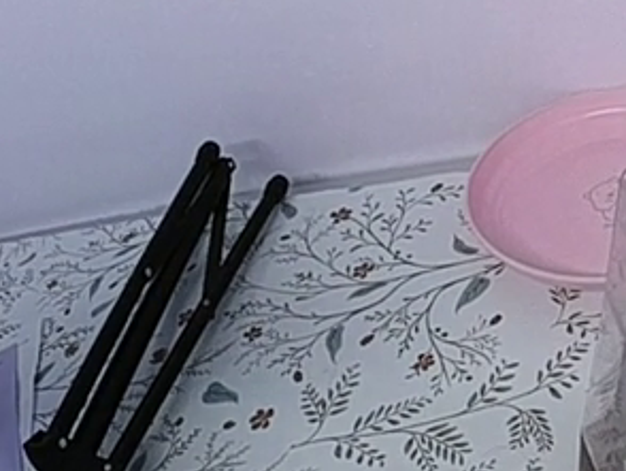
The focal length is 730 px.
1. How far does the spot at pixel (245, 158) lie from the point of view of this shot? I need it in cm. Reply in plain English.
67.4 cm.
2. How far does the spot at pixel (561, 342) lie from the point of view of this shot? I need it in cm. Reply in plain English.
39.7 cm.
3. How far does the spot at pixel (196, 139) lie from the point of view of this shot? I need it in cm. Reply in plain English.
67.6 cm.
4. How far does the spot at pixel (162, 346) lie from the point of view of this shot? I need it in cm. Reply in plain English.
54.6 cm.
